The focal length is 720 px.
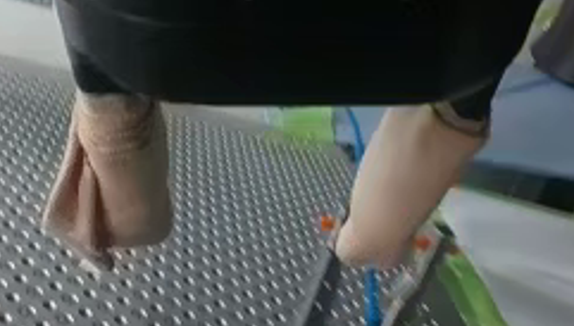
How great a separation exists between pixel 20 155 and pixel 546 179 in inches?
26.68

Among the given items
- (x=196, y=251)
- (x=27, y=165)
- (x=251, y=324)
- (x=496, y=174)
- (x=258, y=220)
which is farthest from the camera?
(x=496, y=174)

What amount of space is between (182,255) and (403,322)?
30.4 cm

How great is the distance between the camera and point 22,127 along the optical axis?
60.8cm

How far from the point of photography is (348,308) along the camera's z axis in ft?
1.65

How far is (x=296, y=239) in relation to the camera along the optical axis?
22.86 inches

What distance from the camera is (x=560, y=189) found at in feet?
3.20

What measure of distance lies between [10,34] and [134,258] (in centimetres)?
84.6

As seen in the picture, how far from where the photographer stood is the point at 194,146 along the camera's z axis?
0.70 m

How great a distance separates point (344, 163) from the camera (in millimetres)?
817

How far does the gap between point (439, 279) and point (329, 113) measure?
0.37 metres

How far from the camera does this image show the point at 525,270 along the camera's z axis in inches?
27.14

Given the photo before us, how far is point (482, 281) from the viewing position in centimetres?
62.6

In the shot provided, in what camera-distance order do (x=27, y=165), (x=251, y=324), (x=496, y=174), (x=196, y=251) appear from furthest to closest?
(x=496, y=174) → (x=27, y=165) → (x=196, y=251) → (x=251, y=324)

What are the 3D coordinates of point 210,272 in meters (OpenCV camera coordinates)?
(-0.051, 0.074, 0.481)

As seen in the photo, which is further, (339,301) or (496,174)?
(496,174)

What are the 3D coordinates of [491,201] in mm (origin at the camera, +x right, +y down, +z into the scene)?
(238, 45, 869)

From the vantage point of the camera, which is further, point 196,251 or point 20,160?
point 20,160

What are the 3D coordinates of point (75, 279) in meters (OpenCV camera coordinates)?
(-0.126, 0.070, 0.421)

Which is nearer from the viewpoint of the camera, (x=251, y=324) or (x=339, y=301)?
(x=251, y=324)

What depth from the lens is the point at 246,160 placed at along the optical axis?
0.72 m

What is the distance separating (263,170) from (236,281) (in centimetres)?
23.7

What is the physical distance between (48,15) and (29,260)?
854 millimetres
